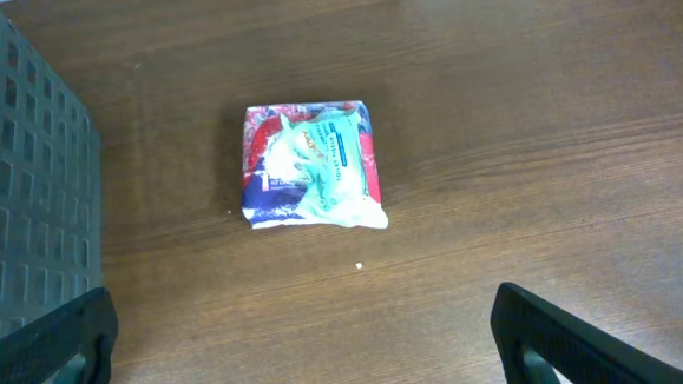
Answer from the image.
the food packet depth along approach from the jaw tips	25.5 cm
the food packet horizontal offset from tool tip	0.3 cm right
